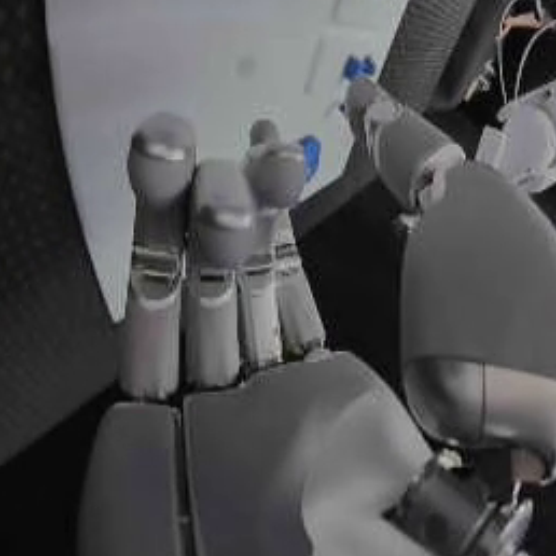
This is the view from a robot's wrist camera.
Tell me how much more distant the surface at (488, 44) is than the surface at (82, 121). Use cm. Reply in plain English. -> The gap is 78.0 centimeters.
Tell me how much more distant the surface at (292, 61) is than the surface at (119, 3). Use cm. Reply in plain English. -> The gap is 11.1 centimeters.
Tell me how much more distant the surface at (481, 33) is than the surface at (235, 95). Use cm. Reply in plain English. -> The gap is 66.9 centimeters.
